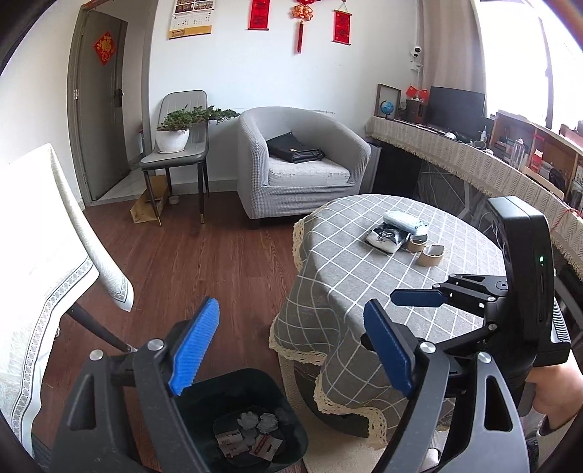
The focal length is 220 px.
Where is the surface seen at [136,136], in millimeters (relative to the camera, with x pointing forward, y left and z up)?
(2126, 1941, 1328)

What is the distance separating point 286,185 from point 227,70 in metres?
1.003

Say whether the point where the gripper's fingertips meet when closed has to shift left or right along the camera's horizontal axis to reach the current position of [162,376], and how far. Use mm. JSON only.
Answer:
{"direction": "left", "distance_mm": 45}

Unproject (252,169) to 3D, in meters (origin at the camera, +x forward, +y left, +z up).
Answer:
(1.008, 0.174, 0.340)

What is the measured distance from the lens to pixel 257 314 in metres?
0.825

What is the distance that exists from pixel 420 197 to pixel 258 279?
1.560 metres

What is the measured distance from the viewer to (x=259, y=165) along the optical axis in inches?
39.46

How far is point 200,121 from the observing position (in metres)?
1.150

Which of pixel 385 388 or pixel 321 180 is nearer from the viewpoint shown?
pixel 385 388

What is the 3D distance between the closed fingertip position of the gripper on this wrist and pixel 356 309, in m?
0.137

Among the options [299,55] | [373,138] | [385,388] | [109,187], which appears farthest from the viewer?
[109,187]

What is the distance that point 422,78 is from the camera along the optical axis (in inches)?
51.94

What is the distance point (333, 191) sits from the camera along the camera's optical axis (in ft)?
4.029

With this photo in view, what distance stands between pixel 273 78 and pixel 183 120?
2.444ft

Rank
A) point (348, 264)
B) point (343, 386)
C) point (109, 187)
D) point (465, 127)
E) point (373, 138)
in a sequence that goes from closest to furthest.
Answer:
1. point (343, 386)
2. point (348, 264)
3. point (465, 127)
4. point (373, 138)
5. point (109, 187)

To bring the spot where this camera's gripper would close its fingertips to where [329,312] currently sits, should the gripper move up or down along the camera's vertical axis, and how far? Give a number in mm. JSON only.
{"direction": "down", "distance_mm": 58}

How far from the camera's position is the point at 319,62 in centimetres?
125.1

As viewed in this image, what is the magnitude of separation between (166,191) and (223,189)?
45.7cm

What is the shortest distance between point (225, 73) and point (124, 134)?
164.8 centimetres

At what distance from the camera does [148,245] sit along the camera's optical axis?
3.610 feet

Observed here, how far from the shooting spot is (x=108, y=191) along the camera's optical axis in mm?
1717

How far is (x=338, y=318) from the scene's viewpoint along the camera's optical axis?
0.800 ft

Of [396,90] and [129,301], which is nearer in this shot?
[129,301]

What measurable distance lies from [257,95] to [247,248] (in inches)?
42.99

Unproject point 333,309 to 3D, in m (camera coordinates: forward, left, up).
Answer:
(0.250, -0.051, -0.080)

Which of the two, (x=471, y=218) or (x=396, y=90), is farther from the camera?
(x=396, y=90)

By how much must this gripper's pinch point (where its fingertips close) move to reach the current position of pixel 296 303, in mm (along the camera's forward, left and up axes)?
(186, -9, -56)
